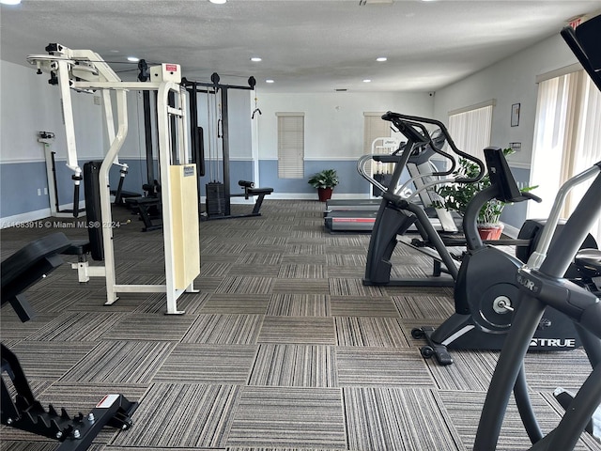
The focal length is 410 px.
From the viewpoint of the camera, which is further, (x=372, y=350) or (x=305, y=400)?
(x=372, y=350)

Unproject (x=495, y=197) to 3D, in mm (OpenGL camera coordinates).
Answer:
(1064, 151, -2258)

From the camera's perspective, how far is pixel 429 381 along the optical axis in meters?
2.19

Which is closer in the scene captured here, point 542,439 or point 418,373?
point 542,439

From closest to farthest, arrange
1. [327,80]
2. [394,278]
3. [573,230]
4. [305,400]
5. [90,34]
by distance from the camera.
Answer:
1. [573,230]
2. [305,400]
3. [394,278]
4. [90,34]
5. [327,80]

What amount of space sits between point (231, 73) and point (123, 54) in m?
2.06

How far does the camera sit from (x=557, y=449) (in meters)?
1.18

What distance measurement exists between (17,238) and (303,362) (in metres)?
4.85

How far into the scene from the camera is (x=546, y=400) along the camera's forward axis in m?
2.01

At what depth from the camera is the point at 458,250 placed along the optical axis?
4730 millimetres

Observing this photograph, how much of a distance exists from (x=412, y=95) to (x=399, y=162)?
22.9 feet

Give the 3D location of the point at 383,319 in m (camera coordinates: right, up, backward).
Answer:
(0.60, -0.68, -2.98)

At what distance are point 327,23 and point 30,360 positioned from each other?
12.7 ft

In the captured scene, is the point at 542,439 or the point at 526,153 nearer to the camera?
the point at 542,439

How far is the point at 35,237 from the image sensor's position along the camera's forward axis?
17.9 ft

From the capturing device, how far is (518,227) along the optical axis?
5.45 metres

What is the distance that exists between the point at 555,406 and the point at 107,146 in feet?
29.1

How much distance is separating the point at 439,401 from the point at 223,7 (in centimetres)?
364

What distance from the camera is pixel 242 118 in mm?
8609

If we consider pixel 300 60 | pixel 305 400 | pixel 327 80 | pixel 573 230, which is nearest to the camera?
pixel 573 230

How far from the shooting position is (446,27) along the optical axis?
438 cm

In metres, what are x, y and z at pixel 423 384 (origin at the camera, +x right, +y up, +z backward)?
(0.64, -0.83, -2.16)

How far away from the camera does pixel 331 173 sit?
953 centimetres
